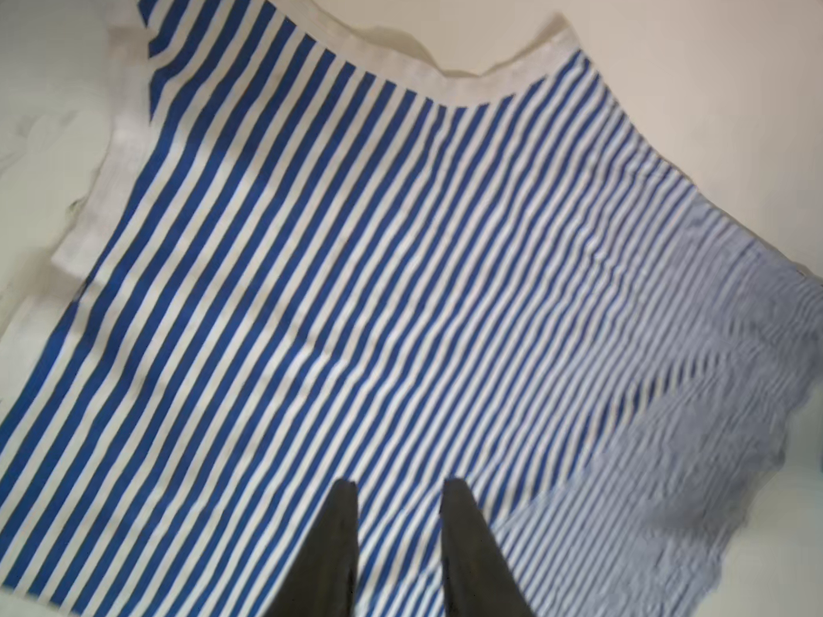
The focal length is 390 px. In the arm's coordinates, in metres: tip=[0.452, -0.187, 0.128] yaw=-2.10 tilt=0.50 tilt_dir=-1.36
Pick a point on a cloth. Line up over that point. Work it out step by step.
Cloth: pixel (408, 280)
Spot straight below the gripper: (318, 355)
Gap right in the image ≈ 0.047 m
Gap up in the image ≈ 0.033 m
Image right, in the arm's axes = (cos(yaw), sin(yaw)) = (cos(-2.10), sin(-2.10)) = (-0.505, -0.863)
Image up, in the arm's axes = (-sin(yaw), cos(yaw)) = (0.863, -0.505)
Move = gap right · image right + gap up · image up = 0.047 · (-0.505, -0.863) + 0.033 · (0.863, -0.505) = (0.005, -0.057) m
New position = tip + move = (0.452, -0.187) + (0.005, -0.057) = (0.457, -0.244) m
Length of the move = √(0.005² + (-0.057)²) = 0.057 m
Lined up before the move (within 0.02 m)? 0.057 ≥ 0.02, so no
